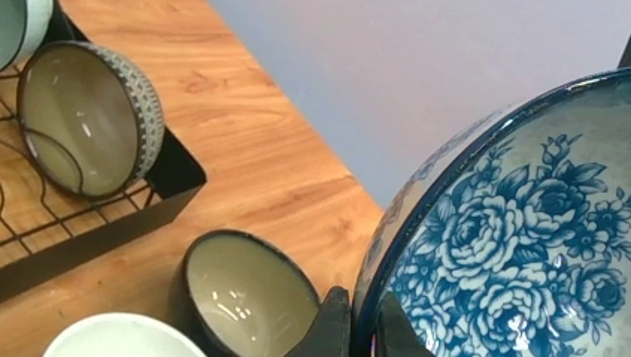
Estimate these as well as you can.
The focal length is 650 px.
How much greater is the camera distance to the spot at (x=400, y=73) than to the spot at (x=573, y=242)? -> Something like 69.6 centimeters.
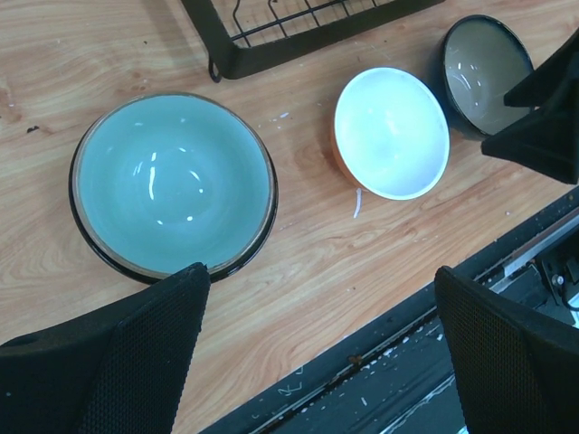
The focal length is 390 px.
How much greater is the camera distance to the spot at (x=118, y=224) than to the spot at (x=123, y=326)? -> Something like 16.9 centimeters.
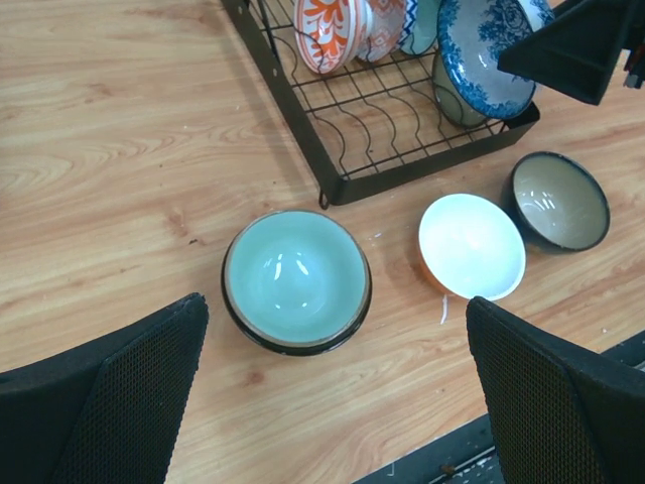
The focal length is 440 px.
How much greater is the camera distance to the spot at (x=394, y=163) than to the spot at (x=122, y=399)? -> Something like 42.6 centimeters.
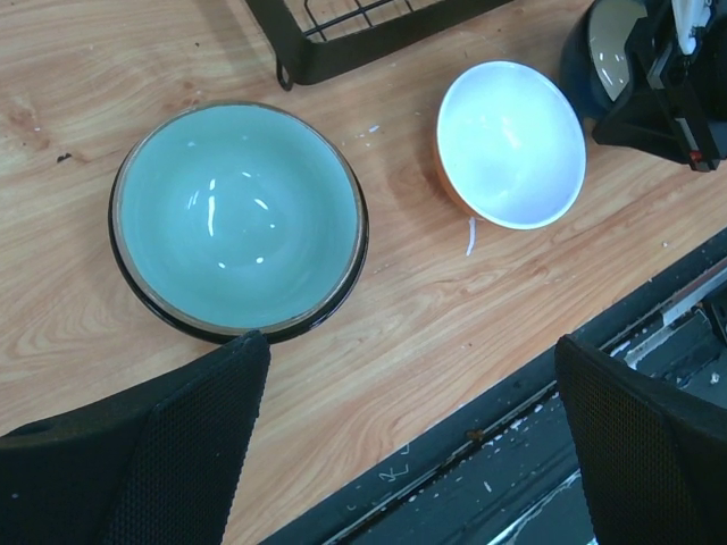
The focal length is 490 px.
How much greater is the camera distance to the spot at (x=316, y=416) than to the spot at (x=105, y=501)? -> Something like 25.3 centimeters.
